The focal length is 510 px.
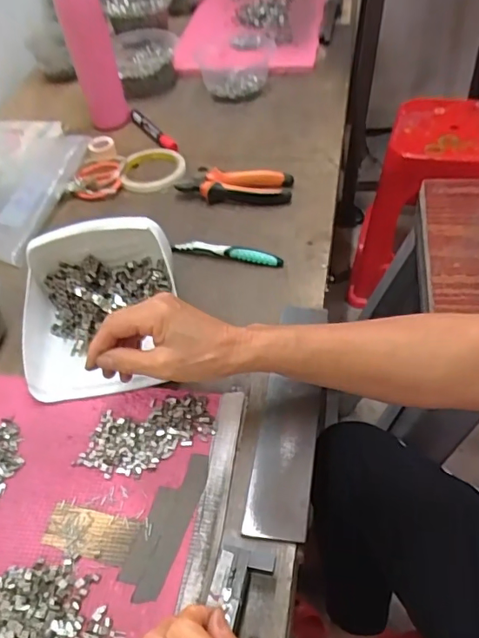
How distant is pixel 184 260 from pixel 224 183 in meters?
0.134

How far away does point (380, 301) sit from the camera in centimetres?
88.7

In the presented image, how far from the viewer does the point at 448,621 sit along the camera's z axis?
0.501 metres

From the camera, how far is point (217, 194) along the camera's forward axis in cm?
68.0

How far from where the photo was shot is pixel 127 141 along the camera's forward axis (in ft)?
2.793

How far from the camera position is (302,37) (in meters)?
1.021

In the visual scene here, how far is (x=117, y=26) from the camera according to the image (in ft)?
3.558

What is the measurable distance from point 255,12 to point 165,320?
938mm

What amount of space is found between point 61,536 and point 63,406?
0.415ft

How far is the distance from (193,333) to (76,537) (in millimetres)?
184

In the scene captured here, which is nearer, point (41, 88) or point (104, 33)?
point (104, 33)

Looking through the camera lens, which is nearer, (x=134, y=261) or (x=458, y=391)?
(x=458, y=391)

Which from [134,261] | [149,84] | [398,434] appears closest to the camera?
[134,261]

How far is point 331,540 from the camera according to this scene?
22.67 inches

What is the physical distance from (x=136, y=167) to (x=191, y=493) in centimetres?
53.2

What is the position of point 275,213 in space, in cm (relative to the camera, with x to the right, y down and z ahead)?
(4.4, -13.0, 66.5)

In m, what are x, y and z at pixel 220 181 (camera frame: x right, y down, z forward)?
(-0.025, -0.173, 0.683)

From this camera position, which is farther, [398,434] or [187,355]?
[398,434]

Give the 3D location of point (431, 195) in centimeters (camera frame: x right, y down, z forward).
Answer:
(26.0, -16.3, 72.1)

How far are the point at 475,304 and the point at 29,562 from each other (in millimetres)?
515

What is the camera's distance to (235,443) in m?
0.422

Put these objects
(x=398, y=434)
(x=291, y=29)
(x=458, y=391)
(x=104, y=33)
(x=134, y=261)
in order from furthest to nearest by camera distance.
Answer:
1. (x=291, y=29)
2. (x=104, y=33)
3. (x=398, y=434)
4. (x=134, y=261)
5. (x=458, y=391)

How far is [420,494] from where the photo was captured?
1.954 feet
